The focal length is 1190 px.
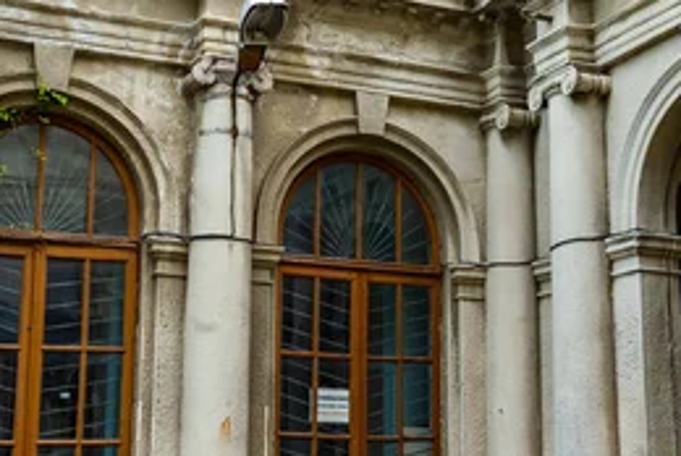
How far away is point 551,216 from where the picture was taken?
9497mm

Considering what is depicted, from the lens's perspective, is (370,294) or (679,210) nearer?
(370,294)

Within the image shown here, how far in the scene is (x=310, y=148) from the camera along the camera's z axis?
981 centimetres

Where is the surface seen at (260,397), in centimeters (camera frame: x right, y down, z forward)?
(-62, 131, 923)

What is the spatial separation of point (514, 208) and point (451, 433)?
1.96m

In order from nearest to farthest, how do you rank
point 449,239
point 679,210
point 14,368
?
point 14,368 → point 449,239 → point 679,210

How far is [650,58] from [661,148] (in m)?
0.67

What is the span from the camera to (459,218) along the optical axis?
33.6ft

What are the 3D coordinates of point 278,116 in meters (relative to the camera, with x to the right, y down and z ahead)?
(-0.50, -0.91, 9.70)

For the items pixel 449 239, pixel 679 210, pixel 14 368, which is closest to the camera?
pixel 14 368

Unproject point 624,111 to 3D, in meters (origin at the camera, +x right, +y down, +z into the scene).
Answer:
(2.18, -0.89, 9.14)

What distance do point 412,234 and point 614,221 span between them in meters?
1.94

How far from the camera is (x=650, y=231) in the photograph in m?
8.77

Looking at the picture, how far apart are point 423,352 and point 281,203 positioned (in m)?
1.79

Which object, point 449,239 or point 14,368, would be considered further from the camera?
point 449,239

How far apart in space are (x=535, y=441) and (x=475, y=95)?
3033 millimetres

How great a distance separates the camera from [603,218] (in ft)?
29.9

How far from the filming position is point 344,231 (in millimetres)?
10023

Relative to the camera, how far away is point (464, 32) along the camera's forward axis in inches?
413

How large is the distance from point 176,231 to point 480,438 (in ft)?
9.98

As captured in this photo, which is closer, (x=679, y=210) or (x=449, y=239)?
(x=449, y=239)

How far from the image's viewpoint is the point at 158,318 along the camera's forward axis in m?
8.99

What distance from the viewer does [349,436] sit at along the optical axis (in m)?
9.64
